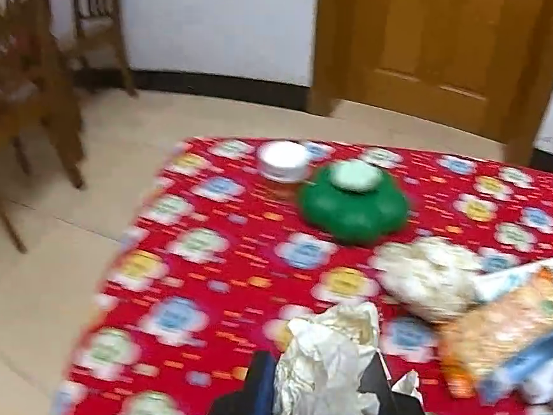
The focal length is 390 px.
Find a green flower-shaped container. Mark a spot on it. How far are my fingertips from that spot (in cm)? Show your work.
Where the fingertips would meet: at (321, 364), depth ≈ 13.1 cm
Green flower-shaped container: at (356, 213), depth ≈ 30.8 cm
Ahead = object depth - fingertip depth = 30.8 - 13.1 = 17.7 cm
Right of the fingertips ≈ 2.7 cm
Down from the fingertips ≈ -7.3 cm
Distance = √(ahead² + right² + down²) = √(17.7² + 2.7² + (-7.3)²) = 19.3 cm
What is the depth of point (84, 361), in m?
0.22
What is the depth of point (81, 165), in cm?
133.4
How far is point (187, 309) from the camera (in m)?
0.26
